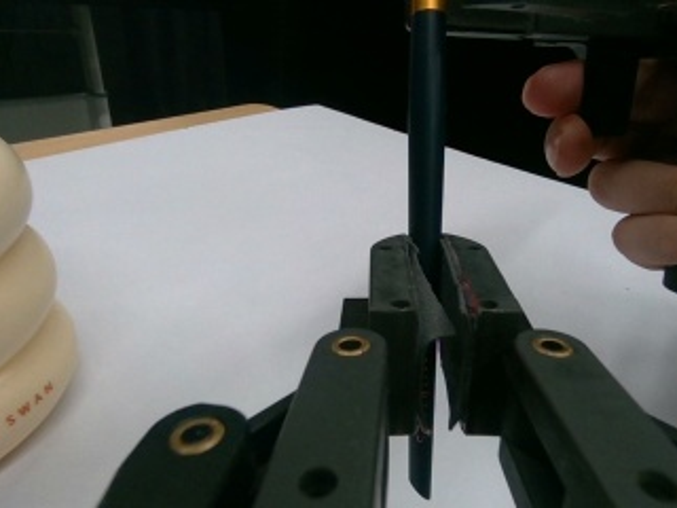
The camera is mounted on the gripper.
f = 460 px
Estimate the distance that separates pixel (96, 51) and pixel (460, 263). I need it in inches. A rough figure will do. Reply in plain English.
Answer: The real-world distance between pixel (96, 51) and pixel (460, 263) is approximately 67 inches.
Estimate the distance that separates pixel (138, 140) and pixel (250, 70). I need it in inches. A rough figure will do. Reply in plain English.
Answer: The real-world distance between pixel (138, 140) and pixel (250, 70) is approximately 42 inches.
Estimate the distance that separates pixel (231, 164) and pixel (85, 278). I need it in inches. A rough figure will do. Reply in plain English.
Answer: The real-world distance between pixel (231, 164) and pixel (85, 278) is approximately 7 inches.
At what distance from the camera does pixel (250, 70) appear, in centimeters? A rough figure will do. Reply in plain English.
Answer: The distance between the lens and pixel (250, 70) is 138 centimeters.
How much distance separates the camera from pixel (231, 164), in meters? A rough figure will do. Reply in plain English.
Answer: Measured from the camera, pixel (231, 164) is 0.40 meters away.
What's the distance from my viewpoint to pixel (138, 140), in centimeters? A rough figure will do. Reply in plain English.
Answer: Pixel (138, 140) is at a depth of 42 centimeters.
